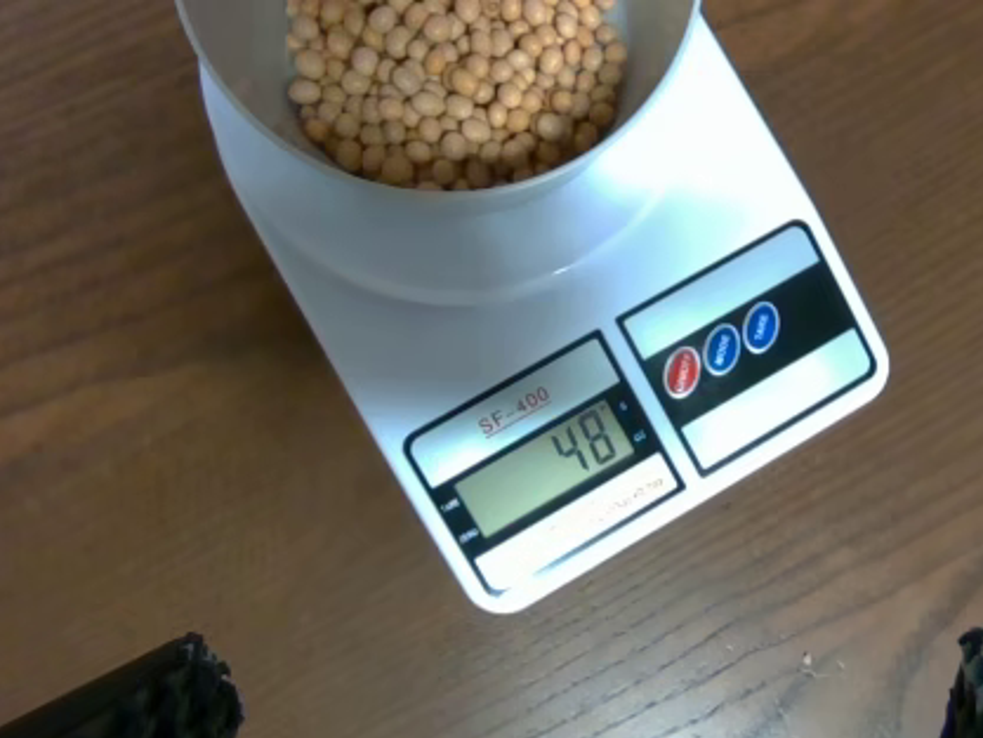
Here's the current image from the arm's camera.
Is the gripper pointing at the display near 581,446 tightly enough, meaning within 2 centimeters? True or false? false
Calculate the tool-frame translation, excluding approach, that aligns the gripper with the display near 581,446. 0.4 centimeters left / 3.5 centimeters down
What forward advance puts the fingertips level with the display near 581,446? 13.3 centimeters
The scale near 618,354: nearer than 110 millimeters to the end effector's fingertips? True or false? false
